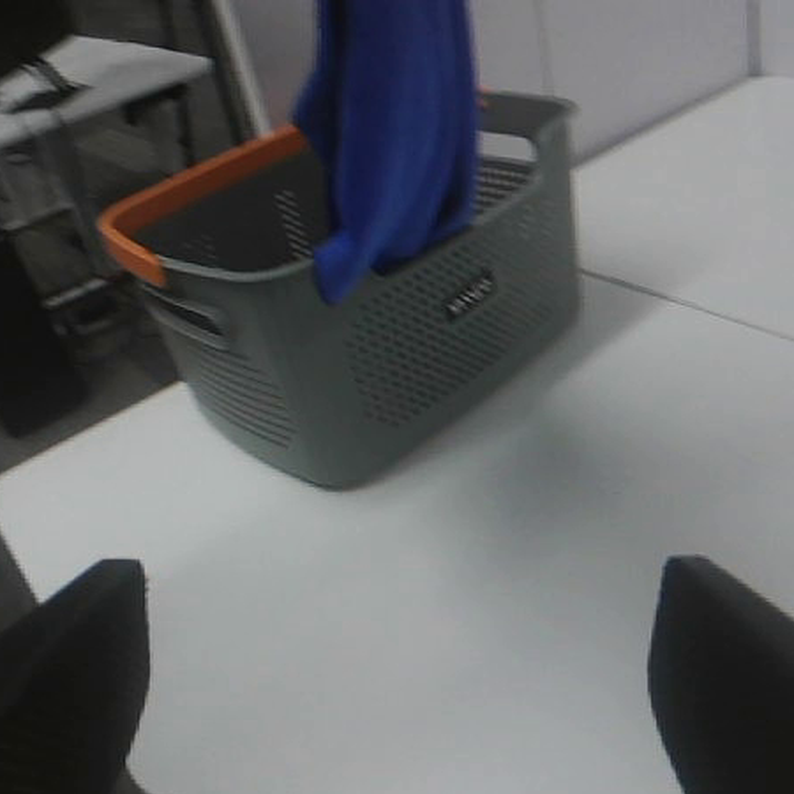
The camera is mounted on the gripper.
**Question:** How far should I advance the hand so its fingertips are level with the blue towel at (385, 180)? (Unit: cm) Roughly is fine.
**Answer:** roughly 42 centimetres

